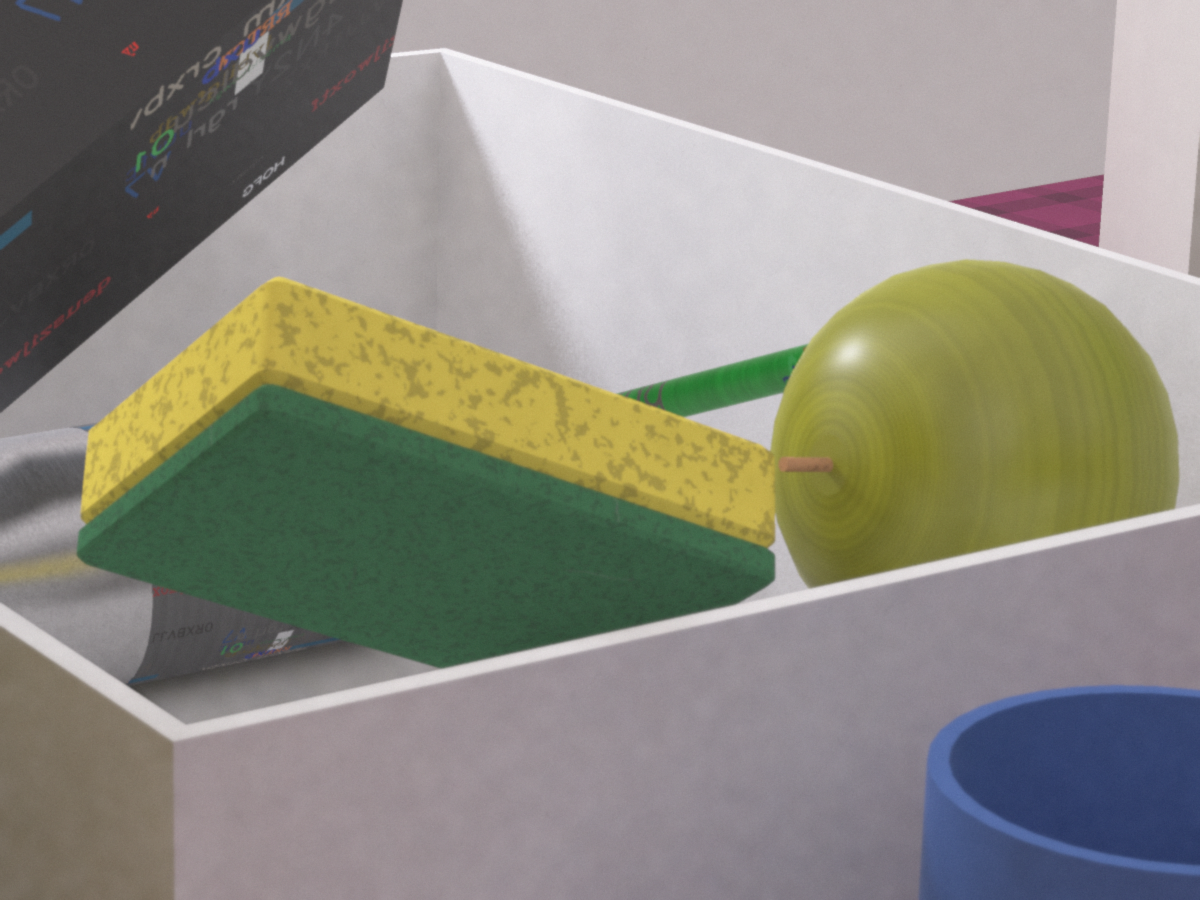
Operator: I'd like the distance from the camera to the sponge at (417, 488).
Robot: 54.0 centimeters
Operator: Measure the sponge at (417, 488) for me, longest side.
Robot: 11.0 centimeters
